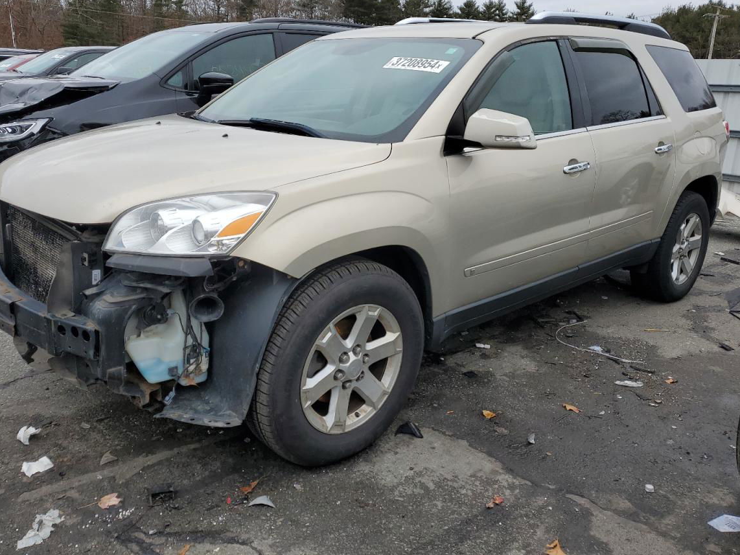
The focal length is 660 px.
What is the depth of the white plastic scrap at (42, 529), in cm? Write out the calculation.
Edges: (55, 509), (22, 548)
True span: about 18.1 cm
Apparent span = sqrt((55 - 22)^2 + (548 - 509)^2) = 51 px
Depth = focal length * true span / apparent span = 660 * 18.1 / 51 = 234.2 cm
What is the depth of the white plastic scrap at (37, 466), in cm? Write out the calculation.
Edges: (21, 471), (51, 461)
True span: about 13.1 cm
Apparent span = sqrt((51 - 21)^2 + (471 - 461)^2) = 32 px
Depth = focal length * true span / apparent span = 660 * 13.1 / 32 = 270.2 cm
